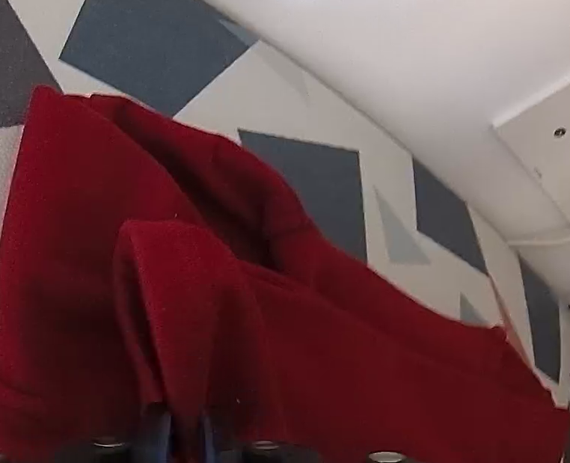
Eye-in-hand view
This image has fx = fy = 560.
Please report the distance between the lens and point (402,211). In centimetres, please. 38.1 cm
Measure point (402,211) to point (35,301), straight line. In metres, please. 0.280 m
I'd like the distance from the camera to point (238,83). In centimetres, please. 31.0 cm
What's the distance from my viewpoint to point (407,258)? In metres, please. 0.360 m
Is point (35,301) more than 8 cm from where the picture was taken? yes
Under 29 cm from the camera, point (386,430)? yes
